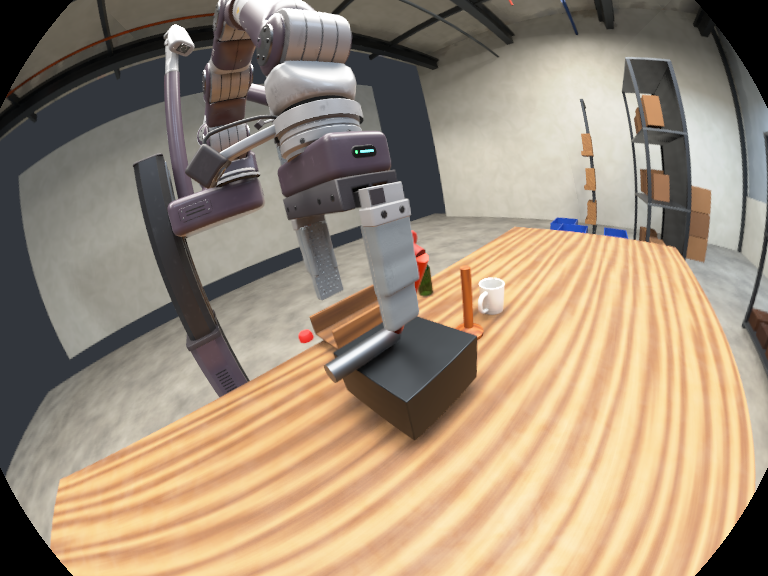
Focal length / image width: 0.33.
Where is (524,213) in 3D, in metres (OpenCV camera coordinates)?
(3.298, -1.749, 5.201)

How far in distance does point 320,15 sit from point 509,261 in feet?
3.153

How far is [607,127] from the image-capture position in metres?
2.878

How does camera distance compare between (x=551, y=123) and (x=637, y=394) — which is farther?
(x=551, y=123)

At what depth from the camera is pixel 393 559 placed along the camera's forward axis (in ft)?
0.557

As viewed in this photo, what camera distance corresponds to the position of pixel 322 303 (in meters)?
2.937

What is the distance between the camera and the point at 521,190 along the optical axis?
5015 millimetres

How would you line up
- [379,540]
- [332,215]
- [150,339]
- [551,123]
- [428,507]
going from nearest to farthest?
1. [379,540]
2. [428,507]
3. [150,339]
4. [551,123]
5. [332,215]

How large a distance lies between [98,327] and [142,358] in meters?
3.934

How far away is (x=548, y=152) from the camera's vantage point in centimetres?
412.5

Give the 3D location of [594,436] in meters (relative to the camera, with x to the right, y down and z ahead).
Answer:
(0.305, 0.215, 0.236)

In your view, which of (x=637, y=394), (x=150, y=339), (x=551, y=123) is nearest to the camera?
(x=637, y=394)

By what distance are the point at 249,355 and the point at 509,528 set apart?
2440 mm

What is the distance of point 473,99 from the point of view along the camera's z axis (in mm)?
4733

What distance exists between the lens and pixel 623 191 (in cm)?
320.4

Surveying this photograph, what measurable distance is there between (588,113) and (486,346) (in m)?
5.820

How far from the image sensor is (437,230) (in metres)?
5.409

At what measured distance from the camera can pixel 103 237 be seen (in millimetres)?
3343

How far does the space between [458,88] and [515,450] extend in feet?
23.359

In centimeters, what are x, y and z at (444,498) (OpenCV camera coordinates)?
(7.6, 26.3, 23.7)

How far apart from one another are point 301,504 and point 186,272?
0.573 meters

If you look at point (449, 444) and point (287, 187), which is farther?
point (449, 444)
